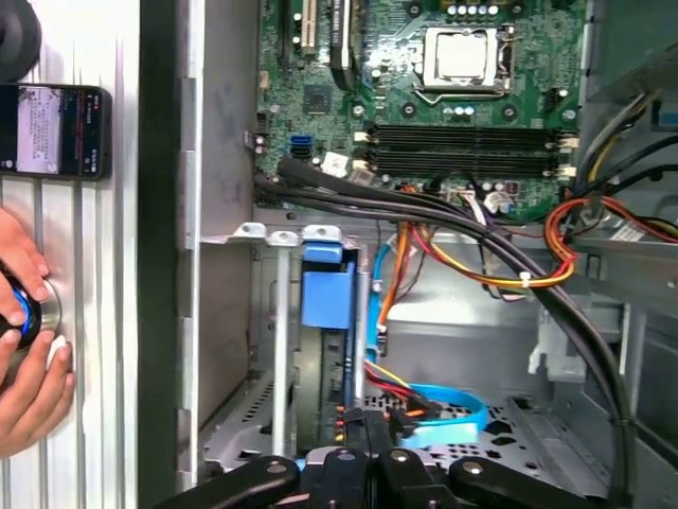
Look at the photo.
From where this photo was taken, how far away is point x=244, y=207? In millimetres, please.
Roughly 326 millimetres
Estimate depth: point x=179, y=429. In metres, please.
Roughly 0.197 metres
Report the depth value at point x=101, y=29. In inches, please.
Roughly 14.1 inches
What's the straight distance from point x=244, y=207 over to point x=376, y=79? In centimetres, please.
Roughly 14.2 centimetres
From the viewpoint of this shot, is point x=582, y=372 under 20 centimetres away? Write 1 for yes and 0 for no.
0
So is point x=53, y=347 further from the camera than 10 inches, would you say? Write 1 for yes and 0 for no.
1
